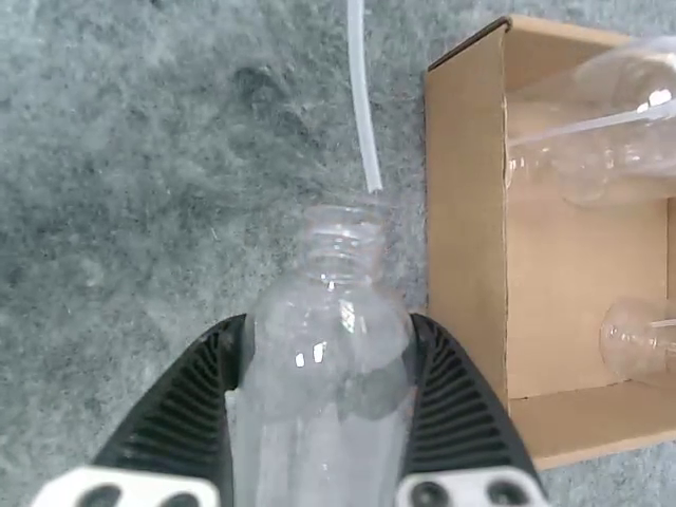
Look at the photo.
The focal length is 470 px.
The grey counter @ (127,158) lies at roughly 16cm from the camera.
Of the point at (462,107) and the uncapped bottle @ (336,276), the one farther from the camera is the point at (462,107).
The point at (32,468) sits 15cm from the camera.
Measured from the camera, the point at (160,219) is 17cm away.
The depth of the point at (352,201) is 19cm.
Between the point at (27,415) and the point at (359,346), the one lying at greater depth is the point at (27,415).
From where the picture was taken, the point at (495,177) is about 16cm away.
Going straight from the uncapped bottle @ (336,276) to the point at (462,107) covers 9cm.
